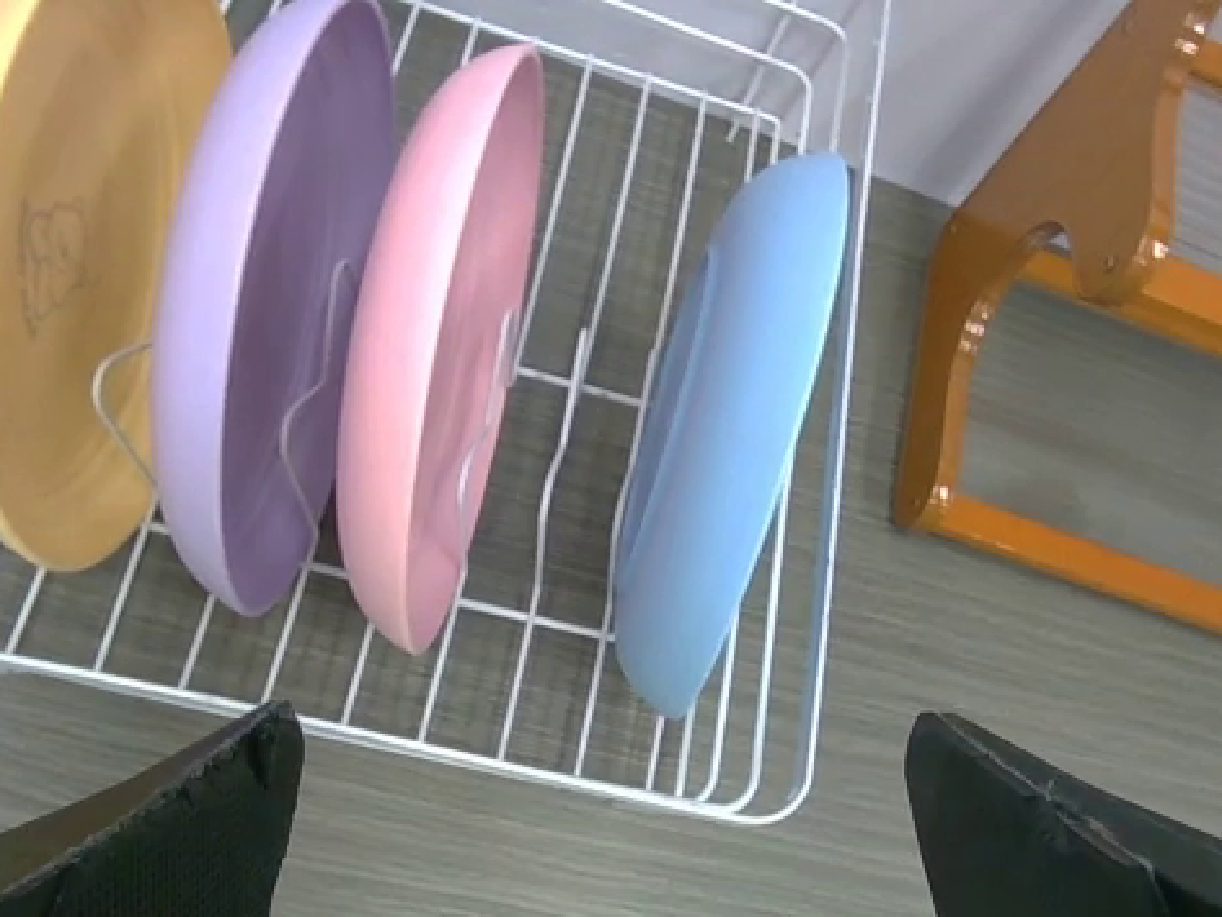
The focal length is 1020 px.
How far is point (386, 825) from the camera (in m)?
0.390
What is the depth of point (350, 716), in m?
0.397
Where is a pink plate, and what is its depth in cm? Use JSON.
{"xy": [445, 277], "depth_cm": 24.7}
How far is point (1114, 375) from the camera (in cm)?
55.7
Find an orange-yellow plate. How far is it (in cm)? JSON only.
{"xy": [78, 78], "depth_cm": 29.7}
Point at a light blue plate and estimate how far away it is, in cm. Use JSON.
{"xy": [745, 350], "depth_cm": 26.8}
